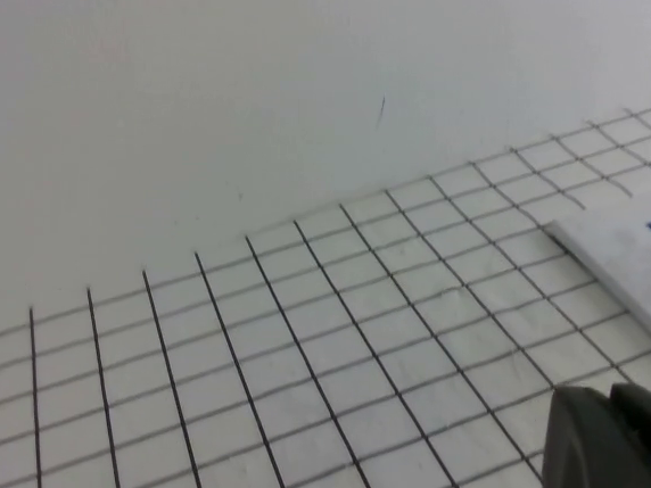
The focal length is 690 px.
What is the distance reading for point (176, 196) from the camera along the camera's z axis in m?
0.583

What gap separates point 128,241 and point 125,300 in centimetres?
5.1

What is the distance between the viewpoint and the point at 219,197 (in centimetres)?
60.0

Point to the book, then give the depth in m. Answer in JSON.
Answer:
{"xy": [641, 271], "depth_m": 0.564}

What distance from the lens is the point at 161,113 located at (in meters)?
0.535

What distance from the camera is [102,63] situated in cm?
49.8

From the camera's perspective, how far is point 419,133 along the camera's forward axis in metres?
0.643

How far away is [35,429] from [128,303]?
0.133 meters

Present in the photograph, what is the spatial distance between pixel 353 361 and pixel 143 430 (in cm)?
15.7

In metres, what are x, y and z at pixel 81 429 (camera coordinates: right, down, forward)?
(-0.171, 0.131, 0.484)

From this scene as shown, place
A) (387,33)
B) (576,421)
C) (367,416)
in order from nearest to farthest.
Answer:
(576,421) < (367,416) < (387,33)

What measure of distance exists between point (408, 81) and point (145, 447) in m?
0.368

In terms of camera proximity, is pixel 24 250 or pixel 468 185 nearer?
pixel 24 250

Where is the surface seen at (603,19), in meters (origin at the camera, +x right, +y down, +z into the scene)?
(0.257, -0.207, 0.644)

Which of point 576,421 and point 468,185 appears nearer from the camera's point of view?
point 576,421

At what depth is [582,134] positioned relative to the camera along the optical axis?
73.7 cm

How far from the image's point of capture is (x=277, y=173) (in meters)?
0.610

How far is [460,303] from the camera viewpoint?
549mm
